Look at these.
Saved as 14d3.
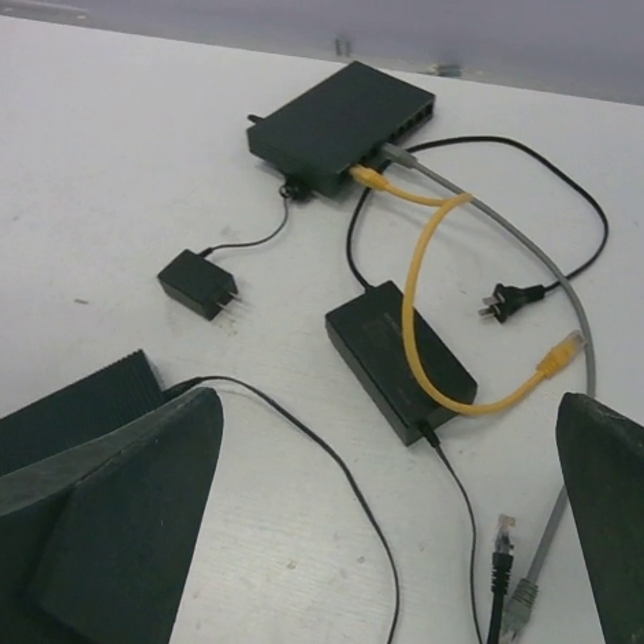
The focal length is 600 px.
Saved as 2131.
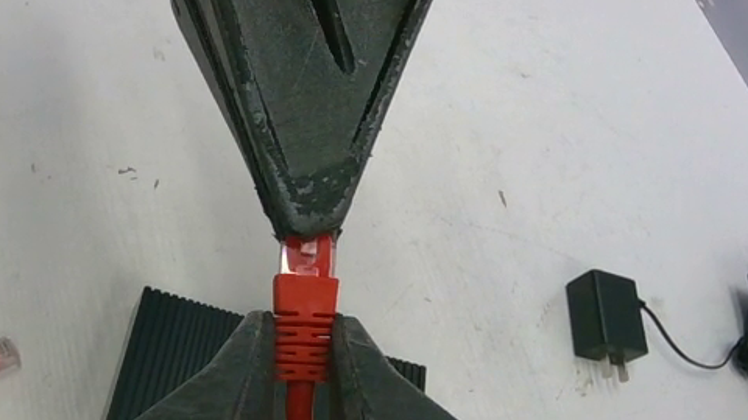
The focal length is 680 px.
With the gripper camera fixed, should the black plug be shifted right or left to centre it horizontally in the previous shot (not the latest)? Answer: Right
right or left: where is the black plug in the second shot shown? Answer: Right
